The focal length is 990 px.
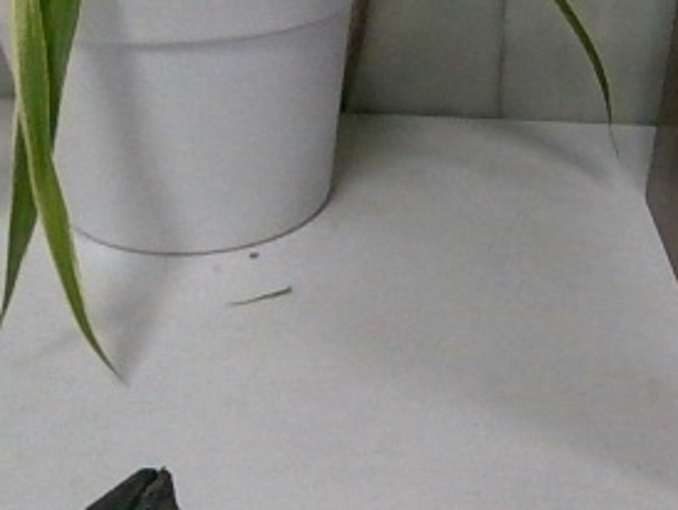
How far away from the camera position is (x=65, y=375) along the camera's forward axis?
413 millimetres

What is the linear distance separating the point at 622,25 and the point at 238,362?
0.320m

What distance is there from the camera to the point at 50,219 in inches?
14.30

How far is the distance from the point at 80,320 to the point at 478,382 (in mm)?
155

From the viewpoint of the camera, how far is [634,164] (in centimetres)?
56.6

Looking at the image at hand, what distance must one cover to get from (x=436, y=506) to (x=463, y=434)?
40mm

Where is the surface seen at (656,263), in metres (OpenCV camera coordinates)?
(0.158, 0.004, 0.475)

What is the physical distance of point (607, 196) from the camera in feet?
1.748

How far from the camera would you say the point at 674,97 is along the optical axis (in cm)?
48.3

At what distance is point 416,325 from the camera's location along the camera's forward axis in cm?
43.5

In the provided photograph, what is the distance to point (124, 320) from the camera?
445mm

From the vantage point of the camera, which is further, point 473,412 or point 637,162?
point 637,162

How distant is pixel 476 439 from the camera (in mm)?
368

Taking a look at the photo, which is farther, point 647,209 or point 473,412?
point 647,209

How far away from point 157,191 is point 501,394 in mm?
186

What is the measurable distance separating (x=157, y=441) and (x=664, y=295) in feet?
0.780

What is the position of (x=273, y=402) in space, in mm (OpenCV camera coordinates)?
(-25, 58, 393)

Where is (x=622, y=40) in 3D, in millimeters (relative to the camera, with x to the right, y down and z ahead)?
(170, -128, 584)

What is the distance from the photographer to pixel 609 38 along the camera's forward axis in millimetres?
583

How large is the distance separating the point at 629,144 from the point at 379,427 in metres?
0.293
